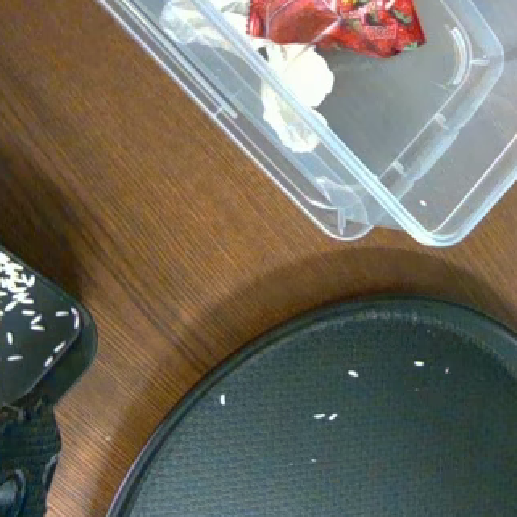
Operator check: the red wrapper left or right of TCP?
=> right
Moving forward 200 mm along where it's aimed, does the hand stay short of the red wrapper?
=> Yes
Before grasping, in my camera's picture, do I need to go up or down to point straight at the red wrapper?
=> up
